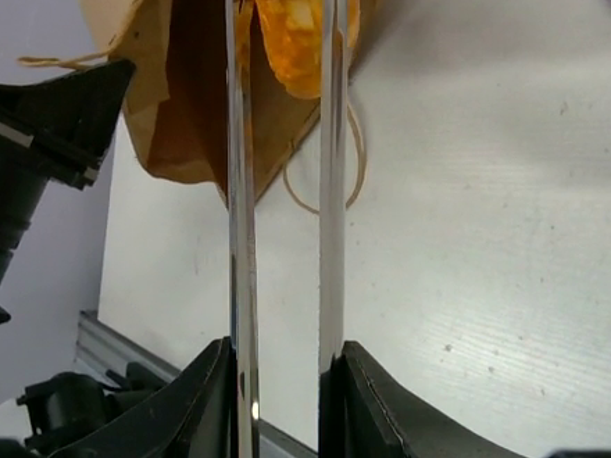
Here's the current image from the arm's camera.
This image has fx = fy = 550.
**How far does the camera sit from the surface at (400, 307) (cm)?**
about 38.8 cm

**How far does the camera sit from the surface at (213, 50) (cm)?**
about 50.2 cm

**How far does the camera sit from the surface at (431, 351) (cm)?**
about 36.7 cm

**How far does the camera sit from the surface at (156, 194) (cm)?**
about 68.6 cm

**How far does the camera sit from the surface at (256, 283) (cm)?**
about 51.0 cm

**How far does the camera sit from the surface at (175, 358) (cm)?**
about 62.1 cm

